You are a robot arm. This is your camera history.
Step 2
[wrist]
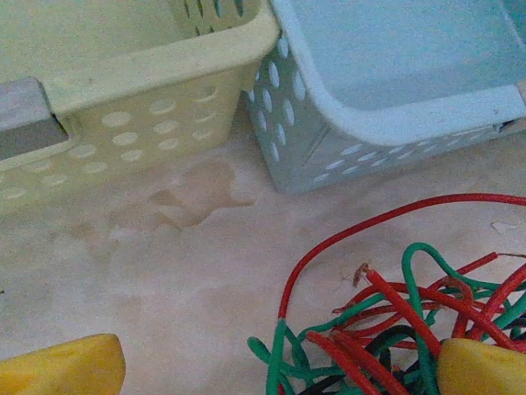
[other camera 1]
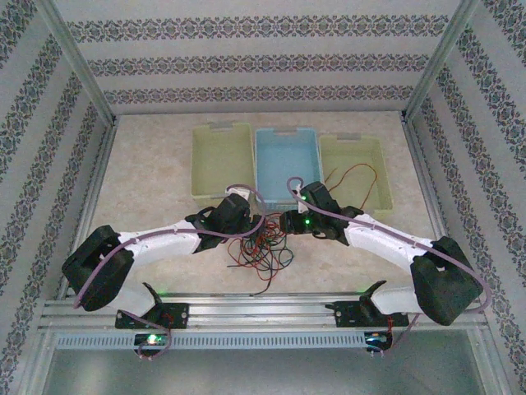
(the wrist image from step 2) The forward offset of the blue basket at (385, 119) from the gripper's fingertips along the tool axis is 0.027 m.
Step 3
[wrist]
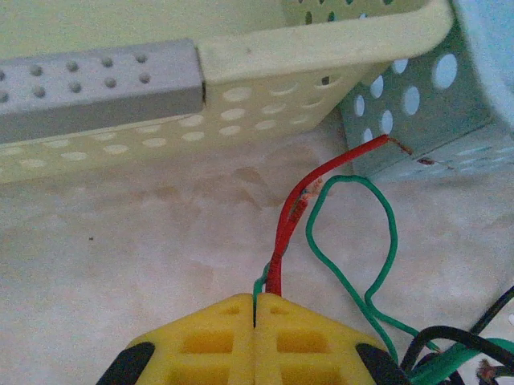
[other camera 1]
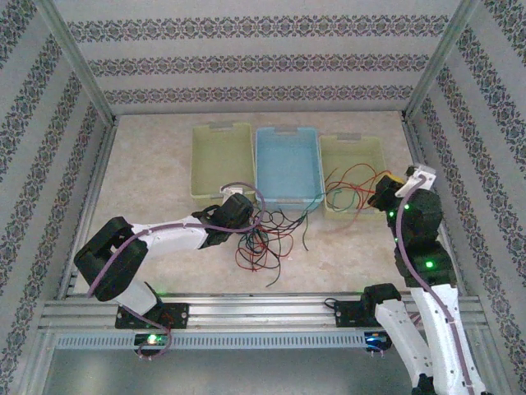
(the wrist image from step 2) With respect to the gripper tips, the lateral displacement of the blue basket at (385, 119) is 0.027 m right.
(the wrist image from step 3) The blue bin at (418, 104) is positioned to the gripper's right.
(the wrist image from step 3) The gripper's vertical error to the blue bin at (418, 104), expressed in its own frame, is 0.055 m up.
